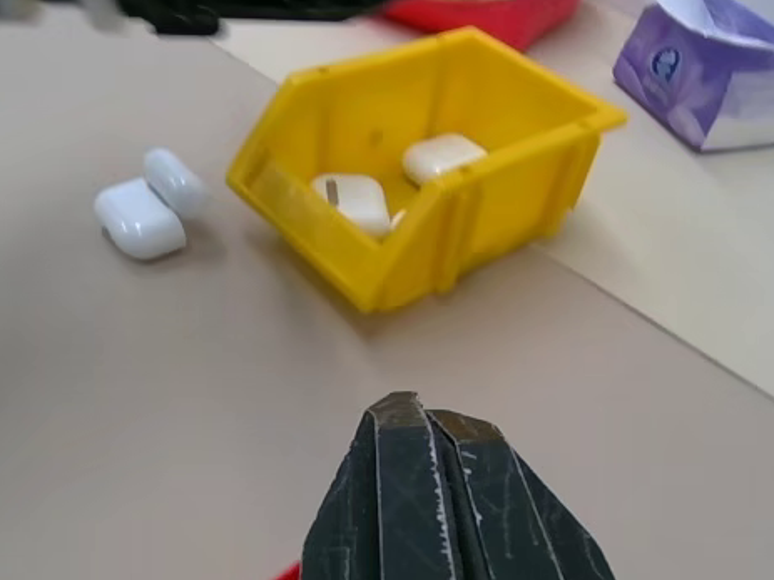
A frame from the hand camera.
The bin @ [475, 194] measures 158 millimetres across.
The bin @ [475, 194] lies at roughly 292 millimetres from the camera.
